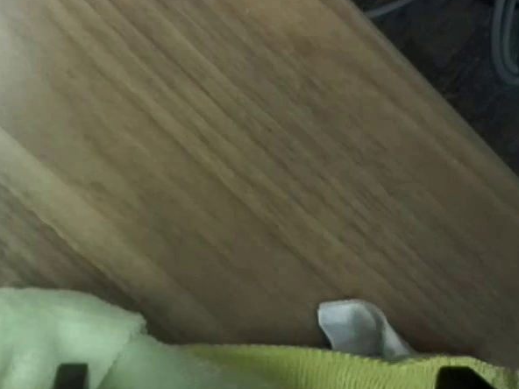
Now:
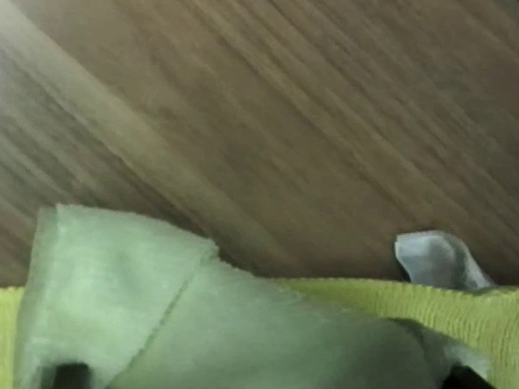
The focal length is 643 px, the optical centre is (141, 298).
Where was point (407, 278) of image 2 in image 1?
[328, 344]
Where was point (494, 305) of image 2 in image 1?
[410, 372]
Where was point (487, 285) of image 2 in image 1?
[405, 352]
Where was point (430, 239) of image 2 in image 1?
[351, 308]
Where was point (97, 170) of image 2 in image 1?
[30, 239]
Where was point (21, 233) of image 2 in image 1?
out of view
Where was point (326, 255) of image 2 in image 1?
[252, 323]
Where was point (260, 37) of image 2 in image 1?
[188, 118]
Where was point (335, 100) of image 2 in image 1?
[260, 177]
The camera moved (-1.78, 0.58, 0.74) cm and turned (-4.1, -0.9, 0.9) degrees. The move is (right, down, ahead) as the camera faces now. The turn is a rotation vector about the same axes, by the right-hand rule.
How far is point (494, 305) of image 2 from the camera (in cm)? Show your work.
In image 1: (410, 372)
Lens distortion: small
Without the rotation = (410, 372) rotated by (4.1, 0.9, -0.9) degrees = (421, 322)
Shift in x = 421 - 494 = -73 px
Pixels from centre = 421 - 141 = 280 px
Depth = (focal length * move right - pixels from centre * move ahead) / shift = (643 * (-1.78) - 280 * 0.74) / (-73) = (-1144.54 - 207.2) / (-73) = -1351.74 / (-73) = 18.5 cm
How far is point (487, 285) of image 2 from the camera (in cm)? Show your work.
In image 1: (405, 352)
Lens distortion: small
Without the rotation = (405, 352) rotated by (4.1, 0.9, -0.9) degrees = (416, 302)
Shift in x = 416 - 487 = -71 px
Pixels from centre = 416 - 141 = 275 px
Depth = (focal length * move right - pixels from centre * move ahead) / shift = (643 * (-1.78) - 275 * 0.74) / (-71) = (-1144.54 - 203.5) / (-71) = -1348.04 / (-71) = 19.0 cm
